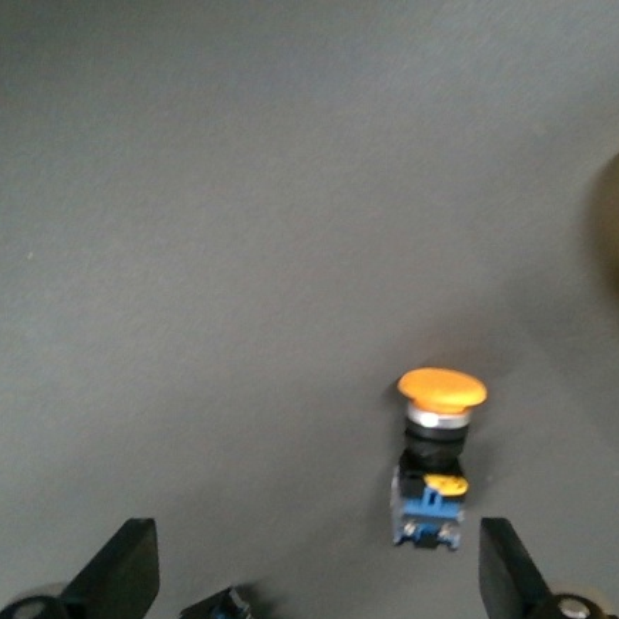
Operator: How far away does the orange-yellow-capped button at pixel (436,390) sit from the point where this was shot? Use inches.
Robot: 9.6 in
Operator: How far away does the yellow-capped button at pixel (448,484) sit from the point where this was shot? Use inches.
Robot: 9.6 in
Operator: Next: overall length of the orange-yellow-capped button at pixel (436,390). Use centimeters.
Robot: 3.9 cm
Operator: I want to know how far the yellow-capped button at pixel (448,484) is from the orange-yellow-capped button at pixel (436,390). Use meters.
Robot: 0.042 m
